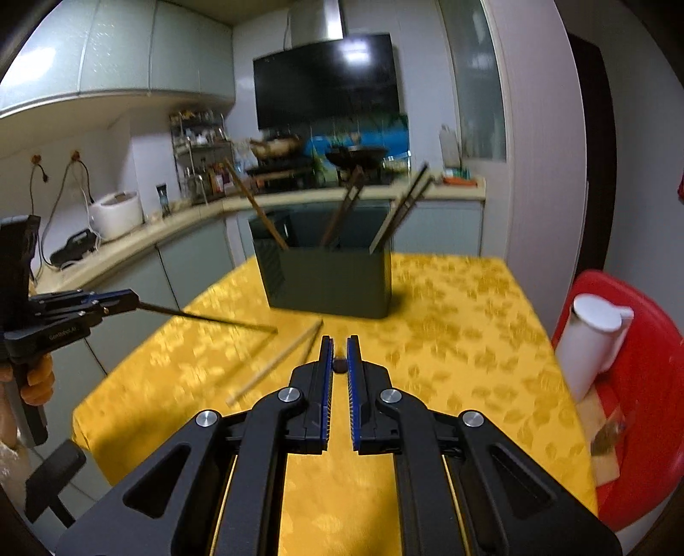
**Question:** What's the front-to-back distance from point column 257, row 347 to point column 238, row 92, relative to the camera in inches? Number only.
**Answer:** 40

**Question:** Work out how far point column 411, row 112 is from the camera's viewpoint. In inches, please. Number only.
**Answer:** 50

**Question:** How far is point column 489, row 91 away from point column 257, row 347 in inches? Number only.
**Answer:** 41

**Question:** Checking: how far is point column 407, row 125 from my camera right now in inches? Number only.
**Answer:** 52

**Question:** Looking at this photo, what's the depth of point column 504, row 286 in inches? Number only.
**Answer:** 17

